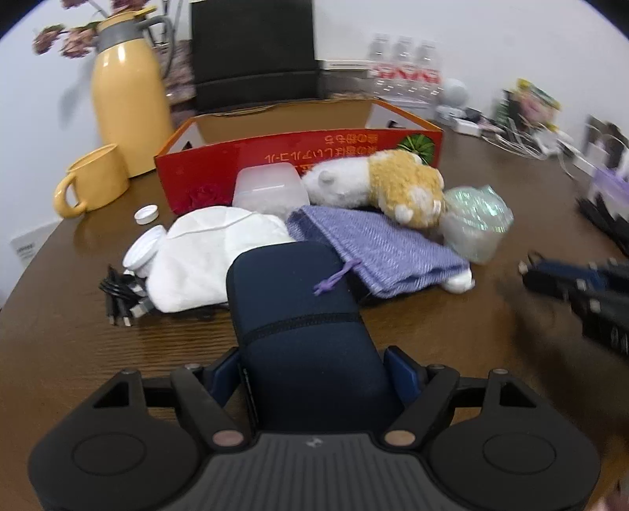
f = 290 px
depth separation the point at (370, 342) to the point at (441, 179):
8 centimeters
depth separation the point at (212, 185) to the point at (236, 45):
15 centimeters
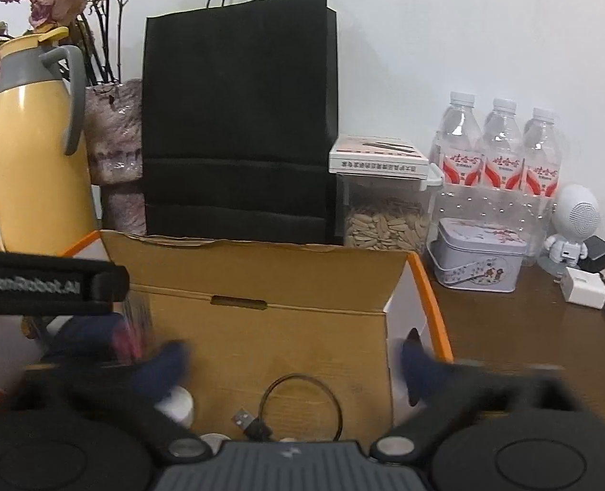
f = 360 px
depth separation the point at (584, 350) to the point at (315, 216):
14 centimeters
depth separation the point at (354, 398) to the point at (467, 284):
14 centimeters
